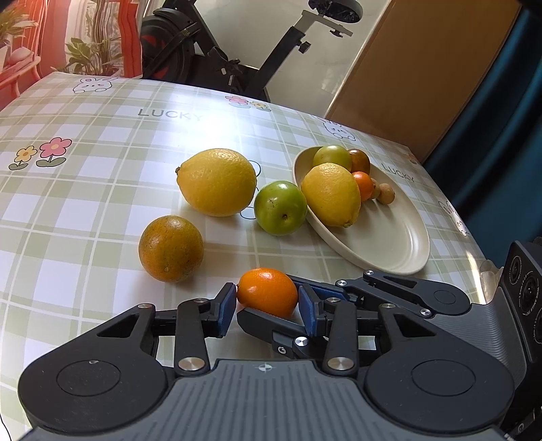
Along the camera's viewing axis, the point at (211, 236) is 8 in out.
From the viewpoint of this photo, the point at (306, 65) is 43 in away.
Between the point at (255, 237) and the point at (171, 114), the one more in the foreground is the point at (255, 237).
